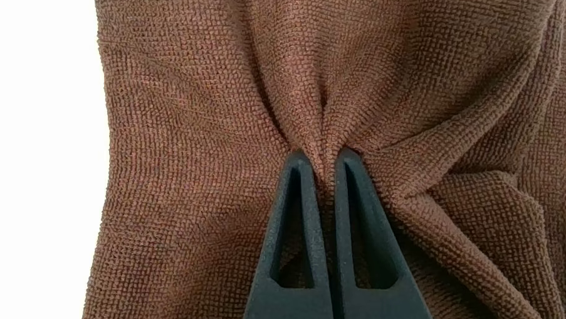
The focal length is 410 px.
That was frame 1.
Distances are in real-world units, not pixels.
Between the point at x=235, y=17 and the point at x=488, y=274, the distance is 11.1 centimeters.
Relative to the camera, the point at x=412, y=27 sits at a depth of 12.8 centimeters.
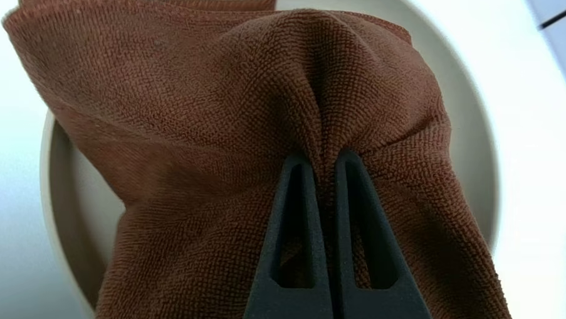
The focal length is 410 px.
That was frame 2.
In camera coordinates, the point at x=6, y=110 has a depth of 19.3 centimeters.
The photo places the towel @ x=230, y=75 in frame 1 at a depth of 13.3 centimeters.
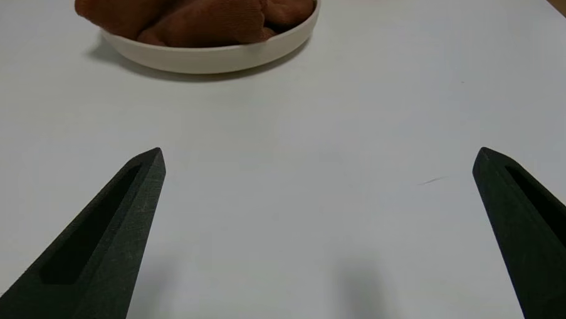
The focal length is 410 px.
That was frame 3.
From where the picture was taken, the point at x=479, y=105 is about 33.3 centimeters away.
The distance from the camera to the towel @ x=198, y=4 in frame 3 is 31.9 centimeters.
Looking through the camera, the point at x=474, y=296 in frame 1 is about 12.2 centimeters away.
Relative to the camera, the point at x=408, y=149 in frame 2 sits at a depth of 13.9 centimeters.
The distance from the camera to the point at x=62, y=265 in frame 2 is 15.3 centimeters.
